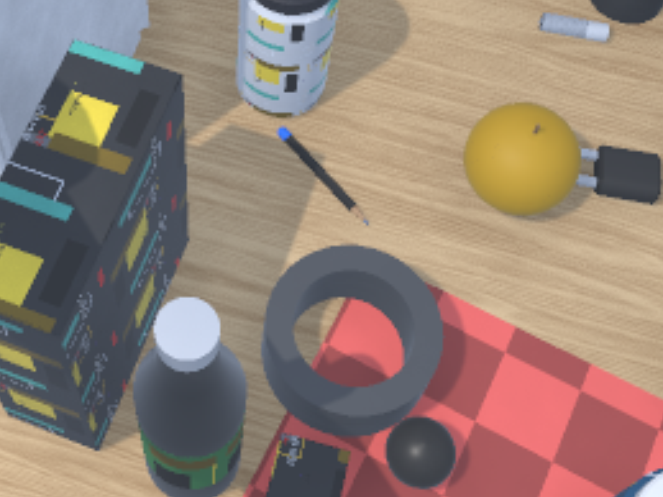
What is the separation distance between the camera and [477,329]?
77.5 cm

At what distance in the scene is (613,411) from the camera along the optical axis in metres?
0.762

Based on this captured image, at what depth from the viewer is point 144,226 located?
619mm

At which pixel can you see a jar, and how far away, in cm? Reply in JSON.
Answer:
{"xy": [287, 21], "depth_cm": 71.1}

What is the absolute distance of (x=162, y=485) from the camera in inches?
27.20

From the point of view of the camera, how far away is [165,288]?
750mm

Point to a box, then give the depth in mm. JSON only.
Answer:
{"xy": [78, 244], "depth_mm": 538}

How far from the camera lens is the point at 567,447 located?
749mm

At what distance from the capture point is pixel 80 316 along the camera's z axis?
544mm

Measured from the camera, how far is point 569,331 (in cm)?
78.1
